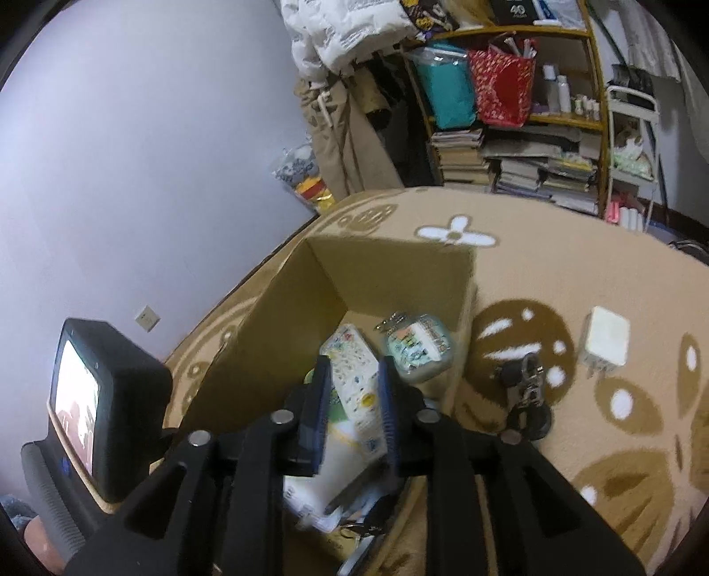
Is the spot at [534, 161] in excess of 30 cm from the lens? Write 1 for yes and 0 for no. 1
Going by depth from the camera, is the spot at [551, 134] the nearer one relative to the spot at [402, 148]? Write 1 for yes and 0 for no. 1
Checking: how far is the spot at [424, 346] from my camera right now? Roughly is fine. 21 cm
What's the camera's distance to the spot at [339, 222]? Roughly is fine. 50 cm
